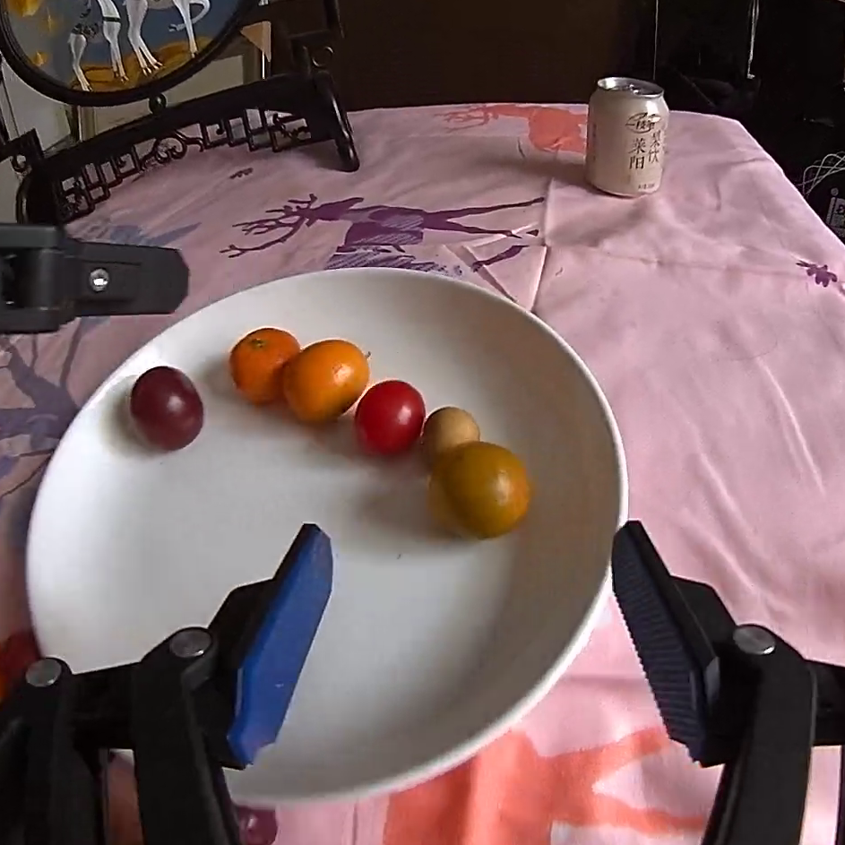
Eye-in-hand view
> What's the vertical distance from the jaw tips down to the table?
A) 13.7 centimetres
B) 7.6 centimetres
B
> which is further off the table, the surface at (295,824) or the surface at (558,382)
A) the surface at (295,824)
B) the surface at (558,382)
B
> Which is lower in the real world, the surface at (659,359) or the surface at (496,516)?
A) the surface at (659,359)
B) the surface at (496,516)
A
